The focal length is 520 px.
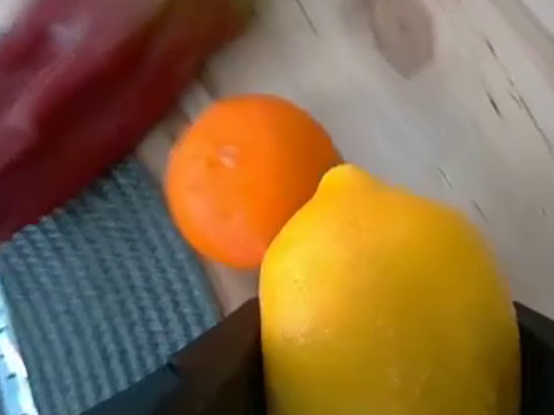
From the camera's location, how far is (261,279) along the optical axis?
89mm

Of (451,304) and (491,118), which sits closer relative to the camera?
(451,304)

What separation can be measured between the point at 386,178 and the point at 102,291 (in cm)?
8.7

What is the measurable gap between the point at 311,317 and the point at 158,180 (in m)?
0.092

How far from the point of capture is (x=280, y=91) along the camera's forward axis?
149 mm

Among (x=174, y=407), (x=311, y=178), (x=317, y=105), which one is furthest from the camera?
(x=317, y=105)

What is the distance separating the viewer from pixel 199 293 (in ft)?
0.477

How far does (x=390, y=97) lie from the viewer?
0.138m

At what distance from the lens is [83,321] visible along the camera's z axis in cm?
15.6

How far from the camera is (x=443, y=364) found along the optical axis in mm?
72

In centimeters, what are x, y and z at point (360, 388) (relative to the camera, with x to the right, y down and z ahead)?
(1.2, 2.7, 7.3)

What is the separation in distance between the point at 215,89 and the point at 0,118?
55 mm

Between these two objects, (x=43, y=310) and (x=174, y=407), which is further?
(x=43, y=310)

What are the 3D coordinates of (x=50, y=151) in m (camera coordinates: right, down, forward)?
(-0.058, -0.014, 0.144)

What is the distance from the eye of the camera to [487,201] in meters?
0.124

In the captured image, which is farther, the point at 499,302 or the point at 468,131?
the point at 468,131

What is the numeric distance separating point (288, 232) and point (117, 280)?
0.271 ft

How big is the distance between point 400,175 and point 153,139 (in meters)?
0.074

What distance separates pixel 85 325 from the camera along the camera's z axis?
0.510ft

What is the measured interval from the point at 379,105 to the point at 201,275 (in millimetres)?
68

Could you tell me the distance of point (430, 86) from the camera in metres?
0.134

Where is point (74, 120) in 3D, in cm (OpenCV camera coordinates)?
(-5.1, -2.2, 14.2)

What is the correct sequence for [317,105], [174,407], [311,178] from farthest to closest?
[317,105]
[311,178]
[174,407]
